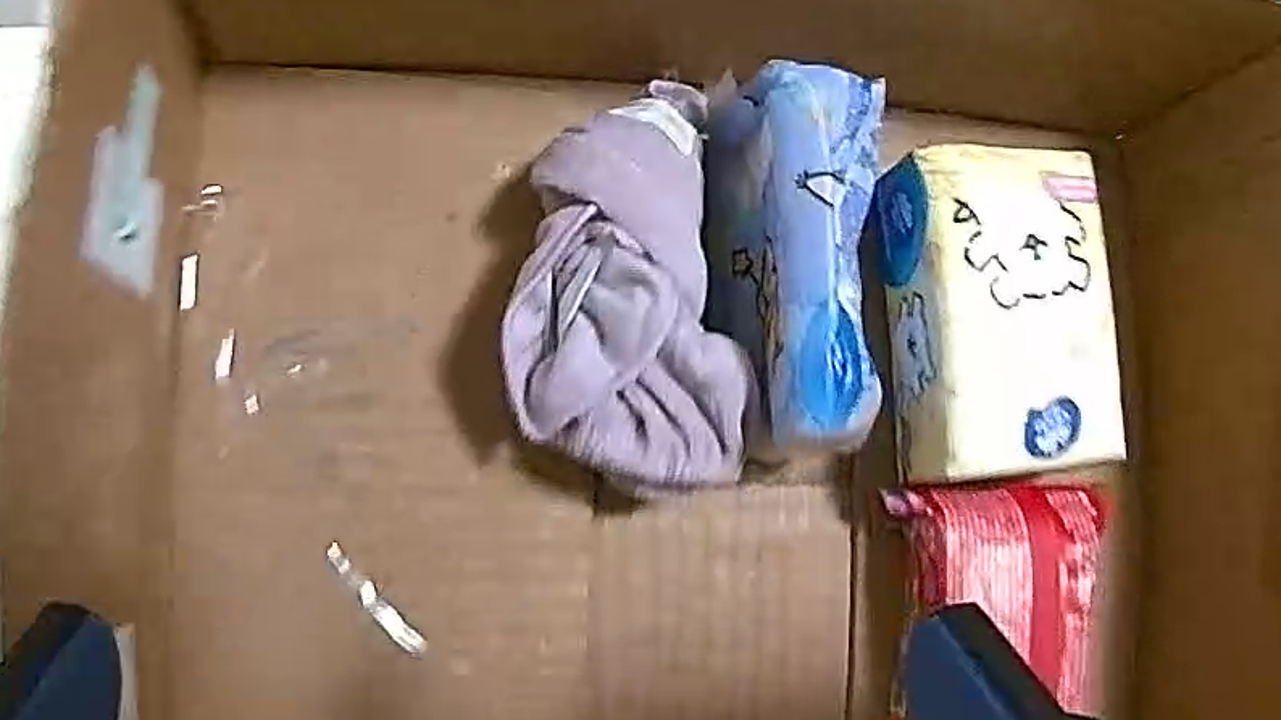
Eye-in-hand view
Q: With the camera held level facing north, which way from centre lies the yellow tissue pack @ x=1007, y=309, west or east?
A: east
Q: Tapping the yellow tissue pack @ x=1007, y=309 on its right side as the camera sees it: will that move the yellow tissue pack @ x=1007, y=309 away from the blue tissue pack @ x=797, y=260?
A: no
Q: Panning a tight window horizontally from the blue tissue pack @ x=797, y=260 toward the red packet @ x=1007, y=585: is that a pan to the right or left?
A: right
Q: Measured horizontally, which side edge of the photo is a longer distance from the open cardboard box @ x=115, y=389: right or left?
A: right
